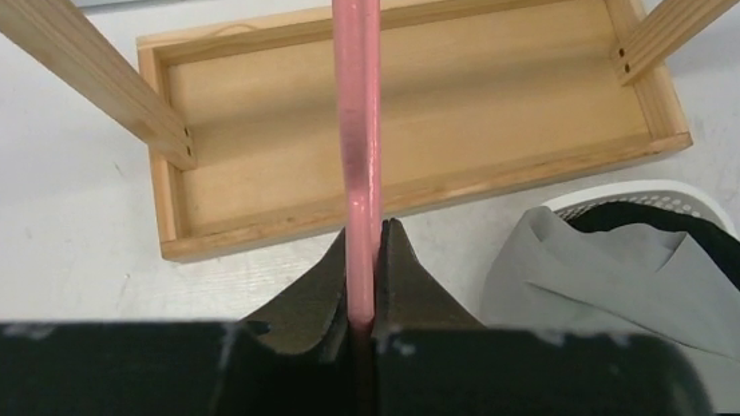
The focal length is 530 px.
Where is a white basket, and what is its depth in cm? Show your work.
Pixel: (665, 194)
Edge pixels: (567, 195), (723, 211)
Span in the image = √((723 - 567)² + (211 - 195)²) = 157 px
Actual span ≈ 16.0 cm
Distance from the camera = focal length × actual span / span in the image = 530 × 16.0 / 157 = 54.0 cm
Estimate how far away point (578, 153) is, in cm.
60.6
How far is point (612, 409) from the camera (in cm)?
3.0
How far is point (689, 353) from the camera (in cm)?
42.0
